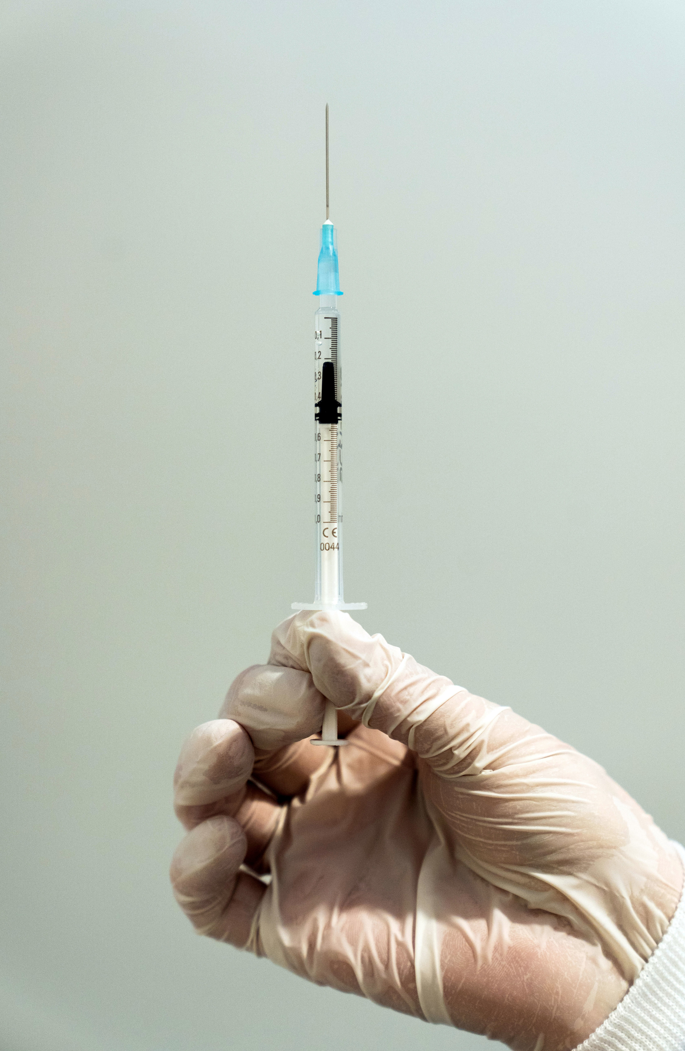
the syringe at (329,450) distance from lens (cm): 23
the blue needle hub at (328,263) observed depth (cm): 22
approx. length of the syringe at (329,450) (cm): 13
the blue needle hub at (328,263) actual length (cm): 2
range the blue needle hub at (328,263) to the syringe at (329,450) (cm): 5
